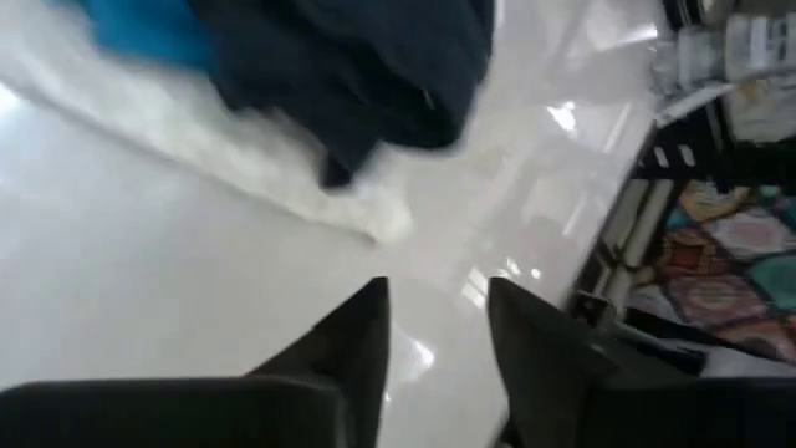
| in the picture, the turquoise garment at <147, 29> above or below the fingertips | above |
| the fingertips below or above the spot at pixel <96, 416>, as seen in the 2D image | above |
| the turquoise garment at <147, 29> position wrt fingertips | 0.136 m left, 0.081 m up, 0.122 m forward |
